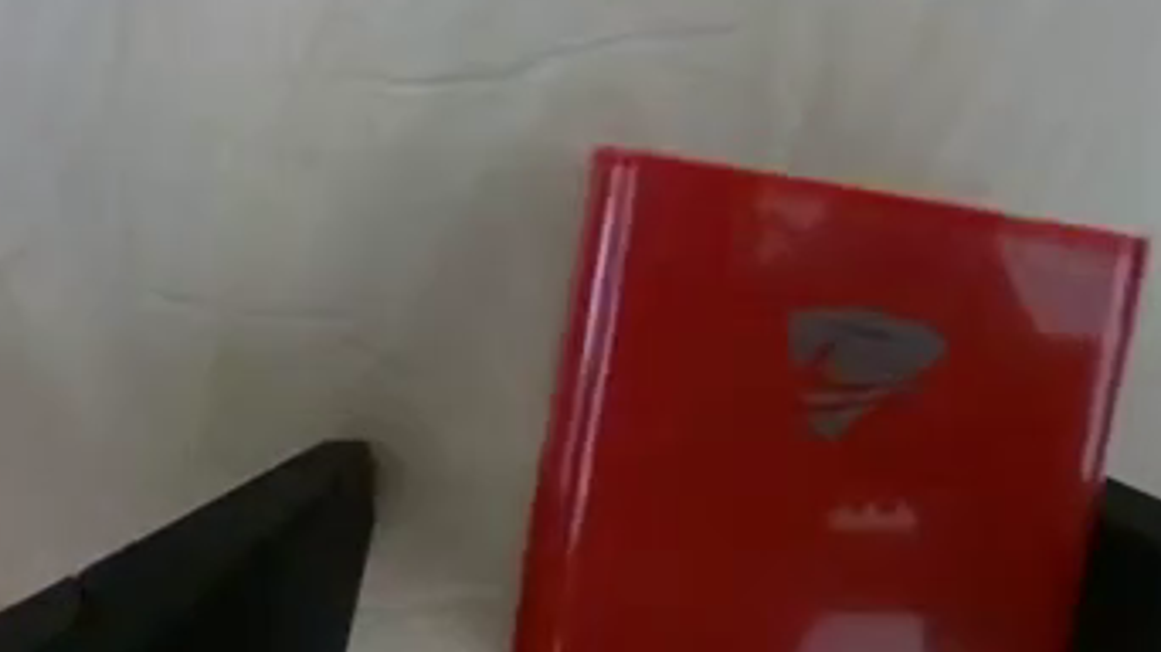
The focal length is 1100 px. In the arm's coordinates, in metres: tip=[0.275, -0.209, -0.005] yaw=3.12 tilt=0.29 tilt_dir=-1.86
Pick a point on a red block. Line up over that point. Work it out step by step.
Red block: pixel (823, 528)
Spot straight below the gripper: (681, 495)
Error right in the picture ≈ 0.007 m
Error up in the picture ≈ 0.003 m
Picture right, in the arm's axes = (cos(yaw), sin(yaw)) = (cos(3.12), sin(3.12)) = (-1.000, 0.022)
Picture up, in the arm's axes = (-sin(yaw), cos(yaw)) = (-0.022, -1.000)
Move = error right · picture right + error up · picture up = 0.007 · (-1.000, 0.022) + 0.003 · (-0.022, -1.000) = (-0.007, -0.003) m
Goal = tip + move = (0.275, -0.209) + (-0.007, -0.003) = (0.268, -0.212) m
Length of the move = √((-0.007)² + (-0.003)²) = 0.008 m
Lined up to begin with (within 0.02 m)? 0.008 < 0.02, so yes
